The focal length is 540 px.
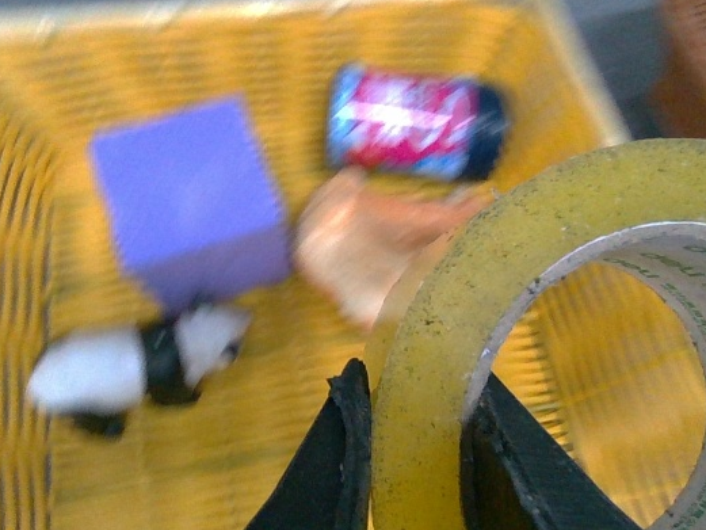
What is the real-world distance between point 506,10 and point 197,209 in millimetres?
182

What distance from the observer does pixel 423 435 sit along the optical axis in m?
0.083

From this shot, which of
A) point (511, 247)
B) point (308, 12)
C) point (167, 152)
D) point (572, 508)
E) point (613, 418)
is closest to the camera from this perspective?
point (572, 508)

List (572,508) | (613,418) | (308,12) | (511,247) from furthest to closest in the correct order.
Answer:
(308,12), (613,418), (511,247), (572,508)

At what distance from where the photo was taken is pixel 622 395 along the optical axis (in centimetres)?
21.6

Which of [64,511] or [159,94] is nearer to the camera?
[64,511]

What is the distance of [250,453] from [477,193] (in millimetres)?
161

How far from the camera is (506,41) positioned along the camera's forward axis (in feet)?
0.895

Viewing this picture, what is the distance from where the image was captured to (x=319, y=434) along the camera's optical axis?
7.7cm

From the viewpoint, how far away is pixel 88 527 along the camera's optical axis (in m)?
0.207

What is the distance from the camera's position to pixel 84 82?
0.249m

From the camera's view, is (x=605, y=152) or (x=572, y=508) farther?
(x=605, y=152)

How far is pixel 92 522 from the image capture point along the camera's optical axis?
0.208m

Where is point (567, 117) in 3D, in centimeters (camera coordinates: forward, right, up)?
(24.3, 9.7, 6.7)

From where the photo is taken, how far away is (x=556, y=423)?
23.8cm

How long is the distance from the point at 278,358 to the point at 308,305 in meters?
0.028

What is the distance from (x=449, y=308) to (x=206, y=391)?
0.172m

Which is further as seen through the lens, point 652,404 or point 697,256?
point 652,404

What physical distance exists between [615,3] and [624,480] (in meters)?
0.297

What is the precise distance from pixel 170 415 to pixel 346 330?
83 millimetres

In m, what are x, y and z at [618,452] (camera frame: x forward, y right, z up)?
(0.217, 0.110, -0.077)

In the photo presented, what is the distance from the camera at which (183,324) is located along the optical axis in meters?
0.202

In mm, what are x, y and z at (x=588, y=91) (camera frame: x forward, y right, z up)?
(237, 104, 76)
